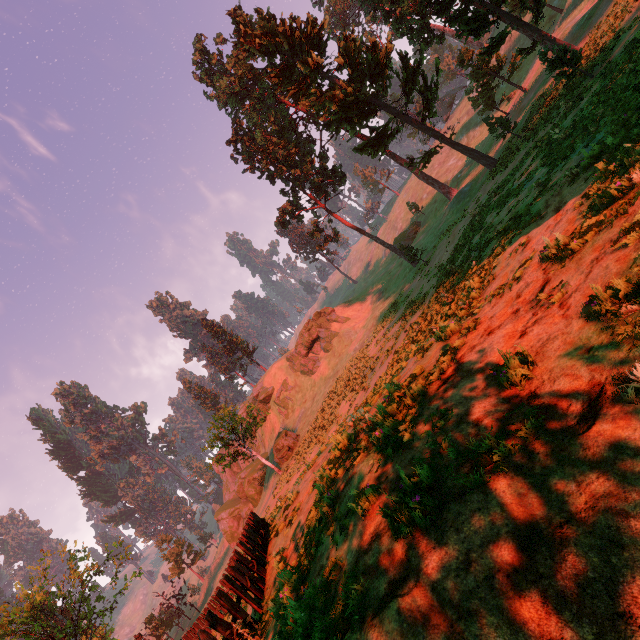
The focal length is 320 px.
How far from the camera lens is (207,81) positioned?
46281 millimetres

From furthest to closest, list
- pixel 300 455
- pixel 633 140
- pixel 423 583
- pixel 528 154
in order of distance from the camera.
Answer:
pixel 300 455 → pixel 528 154 → pixel 633 140 → pixel 423 583

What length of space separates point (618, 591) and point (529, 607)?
64 centimetres

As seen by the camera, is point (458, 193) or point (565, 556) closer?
point (565, 556)

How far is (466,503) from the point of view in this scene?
3695mm

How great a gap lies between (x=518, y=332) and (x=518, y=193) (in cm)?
1427

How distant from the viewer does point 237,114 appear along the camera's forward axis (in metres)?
43.3

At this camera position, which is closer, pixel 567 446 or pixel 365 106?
pixel 567 446

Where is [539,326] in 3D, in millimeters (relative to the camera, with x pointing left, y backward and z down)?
(-4164, -6070, 123)

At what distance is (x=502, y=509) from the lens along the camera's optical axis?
3391 millimetres

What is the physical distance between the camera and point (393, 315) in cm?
3553

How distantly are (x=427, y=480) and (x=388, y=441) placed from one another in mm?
2310

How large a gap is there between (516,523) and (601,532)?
67 centimetres

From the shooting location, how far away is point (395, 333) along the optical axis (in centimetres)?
2761

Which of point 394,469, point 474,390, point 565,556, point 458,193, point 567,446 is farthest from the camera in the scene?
point 458,193

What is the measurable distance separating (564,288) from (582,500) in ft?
15.4

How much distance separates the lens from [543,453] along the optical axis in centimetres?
369

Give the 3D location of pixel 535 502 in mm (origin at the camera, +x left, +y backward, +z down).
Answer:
(-2198, -3264, 1861)

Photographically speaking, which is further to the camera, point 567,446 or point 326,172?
point 326,172

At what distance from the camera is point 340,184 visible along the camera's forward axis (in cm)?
4116

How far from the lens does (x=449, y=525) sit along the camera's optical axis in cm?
360

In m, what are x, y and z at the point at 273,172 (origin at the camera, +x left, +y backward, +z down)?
(6.08, -41.81, -19.27)

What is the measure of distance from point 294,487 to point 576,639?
13.5 m
